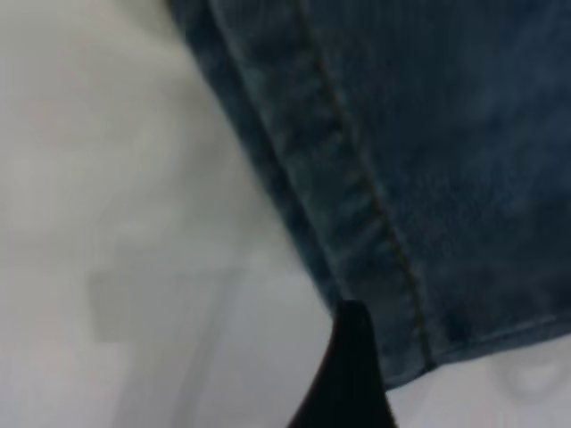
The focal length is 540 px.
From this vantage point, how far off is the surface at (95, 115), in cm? About 14.3 cm
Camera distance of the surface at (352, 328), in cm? About 11.0 cm
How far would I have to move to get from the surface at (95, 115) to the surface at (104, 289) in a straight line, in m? About 0.050 m
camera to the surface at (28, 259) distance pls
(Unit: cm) About 15.2 cm
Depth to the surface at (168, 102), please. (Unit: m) About 0.144 m
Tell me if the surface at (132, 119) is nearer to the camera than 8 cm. No
